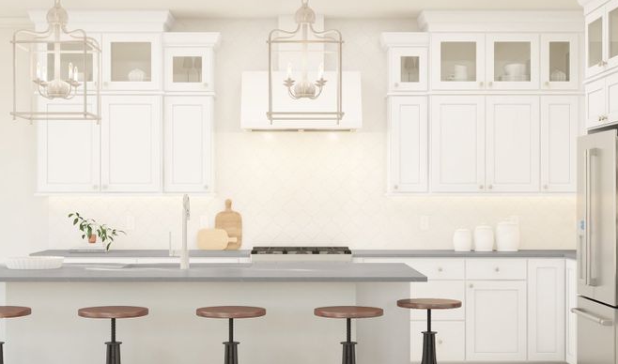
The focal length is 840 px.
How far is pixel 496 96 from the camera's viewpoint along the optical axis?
6.96 m

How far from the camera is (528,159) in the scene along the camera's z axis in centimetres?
696

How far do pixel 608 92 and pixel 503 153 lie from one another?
1.37 meters

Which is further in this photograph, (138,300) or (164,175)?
(164,175)

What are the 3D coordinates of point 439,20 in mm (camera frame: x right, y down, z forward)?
(1073, -1336, 6943)

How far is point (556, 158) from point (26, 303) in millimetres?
4344

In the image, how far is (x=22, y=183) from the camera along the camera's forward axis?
7.21 metres

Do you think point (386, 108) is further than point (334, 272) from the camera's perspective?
Yes

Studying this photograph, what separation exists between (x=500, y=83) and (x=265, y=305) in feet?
10.3

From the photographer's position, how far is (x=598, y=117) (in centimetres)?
585

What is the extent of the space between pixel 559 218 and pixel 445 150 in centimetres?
125

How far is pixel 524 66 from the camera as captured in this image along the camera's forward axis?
6.99m

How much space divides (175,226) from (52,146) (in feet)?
4.05

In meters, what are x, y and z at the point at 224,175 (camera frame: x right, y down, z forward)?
(-0.74, -0.05, 7.27)

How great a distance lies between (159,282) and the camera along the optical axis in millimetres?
4884

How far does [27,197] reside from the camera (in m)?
7.21

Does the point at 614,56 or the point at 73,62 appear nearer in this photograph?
the point at 614,56

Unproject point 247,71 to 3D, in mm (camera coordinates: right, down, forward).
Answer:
(-524, -939, 7124)

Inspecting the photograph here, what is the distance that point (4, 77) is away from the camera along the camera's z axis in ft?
23.7

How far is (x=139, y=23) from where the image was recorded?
22.5ft

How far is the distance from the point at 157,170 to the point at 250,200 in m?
0.89
